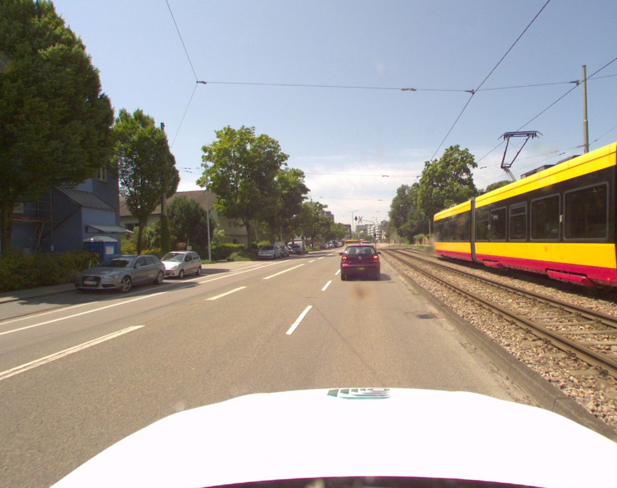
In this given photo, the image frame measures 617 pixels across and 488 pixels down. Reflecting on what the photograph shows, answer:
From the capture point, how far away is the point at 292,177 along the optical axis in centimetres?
5550

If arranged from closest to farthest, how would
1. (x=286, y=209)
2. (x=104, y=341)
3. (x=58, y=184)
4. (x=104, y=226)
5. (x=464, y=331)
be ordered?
1. (x=464, y=331)
2. (x=104, y=341)
3. (x=58, y=184)
4. (x=104, y=226)
5. (x=286, y=209)

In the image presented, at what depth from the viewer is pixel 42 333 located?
26.8 feet

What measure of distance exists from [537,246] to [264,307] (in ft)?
26.6

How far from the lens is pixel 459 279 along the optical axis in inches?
563

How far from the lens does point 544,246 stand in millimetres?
10343

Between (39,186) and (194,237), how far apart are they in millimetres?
20154

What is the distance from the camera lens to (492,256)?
1496 cm

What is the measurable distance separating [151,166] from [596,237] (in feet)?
87.1

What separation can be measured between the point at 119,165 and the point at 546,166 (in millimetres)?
25148

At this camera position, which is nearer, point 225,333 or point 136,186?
point 225,333

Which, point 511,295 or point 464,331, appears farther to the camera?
point 511,295

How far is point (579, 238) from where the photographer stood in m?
8.56

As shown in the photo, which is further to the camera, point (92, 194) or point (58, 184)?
point (92, 194)

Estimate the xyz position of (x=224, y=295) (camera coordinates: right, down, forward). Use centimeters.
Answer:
(-246, 155, 1212)

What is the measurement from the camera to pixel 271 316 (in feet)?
27.2

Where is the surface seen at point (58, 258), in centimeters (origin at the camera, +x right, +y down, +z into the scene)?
(-1144, 69, 1953)

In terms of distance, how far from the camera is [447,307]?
7876mm

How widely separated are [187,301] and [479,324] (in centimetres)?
823

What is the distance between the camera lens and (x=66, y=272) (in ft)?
65.1

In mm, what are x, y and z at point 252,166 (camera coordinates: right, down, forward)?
(-6495, -9357, 48322)

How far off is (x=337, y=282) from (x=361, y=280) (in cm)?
105

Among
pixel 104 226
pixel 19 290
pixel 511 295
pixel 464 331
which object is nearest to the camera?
pixel 464 331
